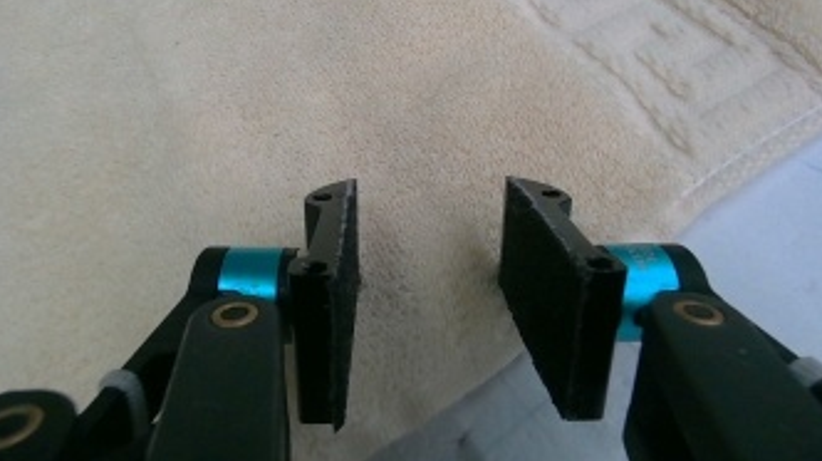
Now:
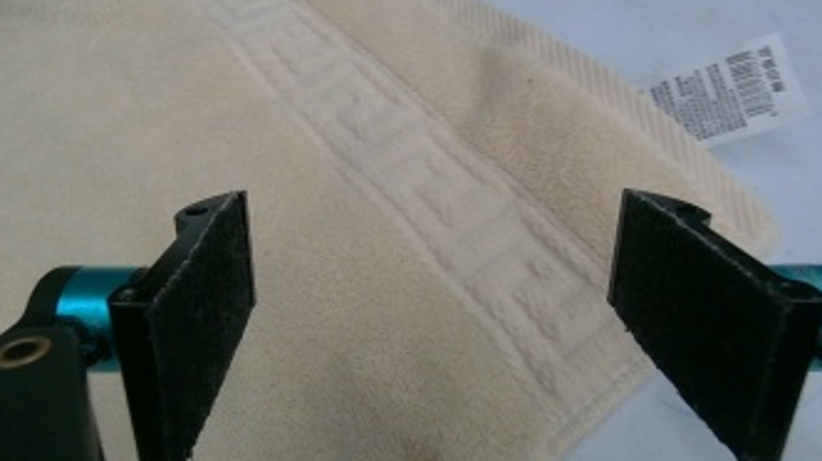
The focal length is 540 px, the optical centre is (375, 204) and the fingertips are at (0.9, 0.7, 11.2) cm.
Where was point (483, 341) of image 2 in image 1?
[601, 94]
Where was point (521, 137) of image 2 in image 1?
out of view
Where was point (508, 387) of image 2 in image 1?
[631, 142]
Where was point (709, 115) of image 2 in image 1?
out of view
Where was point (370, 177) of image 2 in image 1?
out of view
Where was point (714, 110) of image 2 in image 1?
out of view
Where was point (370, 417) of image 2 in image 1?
[463, 159]
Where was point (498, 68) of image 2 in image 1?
out of view
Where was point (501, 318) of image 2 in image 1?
[621, 74]
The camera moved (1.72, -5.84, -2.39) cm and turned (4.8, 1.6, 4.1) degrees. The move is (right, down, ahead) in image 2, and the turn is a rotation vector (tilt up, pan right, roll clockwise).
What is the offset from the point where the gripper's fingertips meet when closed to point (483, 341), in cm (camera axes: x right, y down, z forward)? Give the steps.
Match in image 1: (601, 94)
Lens distortion: small
Without the rotation = (601, 94) rotated by (-4.8, -1.6, -4.1) degrees = (574, 126)
Disparity in y = 126 - 341 = -215 px
Pixels from centre = 126 - 204 = -78 px
Depth = (focal length * move down - pixels from centre * move ahead) / disparity = (540 * (-5.84) - (-78) * (-2.39)) / (-215) = (-3153.6 - 186.42) / (-215) = -3340.02 / (-215) = 15.5 cm
Right of the camera = (x - centre x) * depth / focal length = (483 - 375) * 15.5 / 540 = 3.1 cm
Down from the camera = (y - centre y) * depth / focal length = (341 - 204) * 15.5 / 540 = 3.9 cm
Offset = (right, down, depth) - fingertips = (3.1, 3.9, 15.5) - (0.9, 0.7, 11.2) = (2.2, 3.2, 4.3) cm
Between the fingers? no
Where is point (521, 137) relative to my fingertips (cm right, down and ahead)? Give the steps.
Match in image 1: out of view, so can't triangulate
Depth ~ 19.0 cm
Right of the camera = (x - centre x) * depth / focal length = (521 - 375) * 19.0 / 540 = 5.1 cm
Down from the camera = (y - centre y) * depth / focal length = (137 - 204) * 19.0 / 540 = -2.4 cm
Offset = (right, down, depth) - fingertips = (5.1, -2.4, 19.0) - (0.9, 0.7, 11.2) = (4.2, -3.1, 7.8) cm
Between the fingers? no
